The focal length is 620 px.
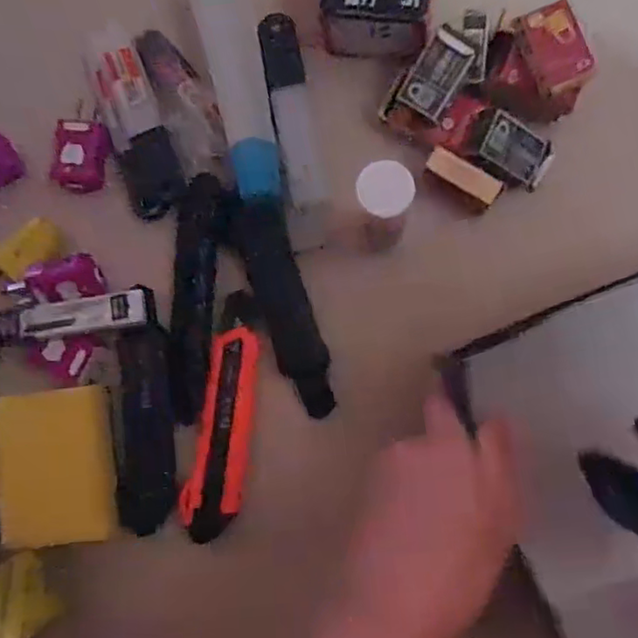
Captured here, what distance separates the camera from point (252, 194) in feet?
1.348

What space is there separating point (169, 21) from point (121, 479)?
30.7 cm

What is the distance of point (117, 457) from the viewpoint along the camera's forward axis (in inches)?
16.23

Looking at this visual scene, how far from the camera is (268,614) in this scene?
0.395 m

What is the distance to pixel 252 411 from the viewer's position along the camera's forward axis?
42.3 centimetres

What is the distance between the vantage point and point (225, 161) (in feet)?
1.348

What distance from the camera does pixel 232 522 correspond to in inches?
16.14

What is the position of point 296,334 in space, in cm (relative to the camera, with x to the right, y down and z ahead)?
(-1.5, 1.0, 42.3)

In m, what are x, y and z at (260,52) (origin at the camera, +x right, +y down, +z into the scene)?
(-0.039, -0.176, 0.408)

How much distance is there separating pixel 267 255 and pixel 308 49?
140 mm

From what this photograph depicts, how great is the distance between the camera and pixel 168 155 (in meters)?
0.423

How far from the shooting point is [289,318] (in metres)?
0.423

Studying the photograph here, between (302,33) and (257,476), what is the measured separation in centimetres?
29.8

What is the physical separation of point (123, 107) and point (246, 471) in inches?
10.26

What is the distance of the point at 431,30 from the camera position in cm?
37.2

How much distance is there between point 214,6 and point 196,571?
367 mm

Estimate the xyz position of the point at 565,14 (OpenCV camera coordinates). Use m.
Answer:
(0.144, -0.178, 0.362)

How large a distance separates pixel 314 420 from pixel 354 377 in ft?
0.133
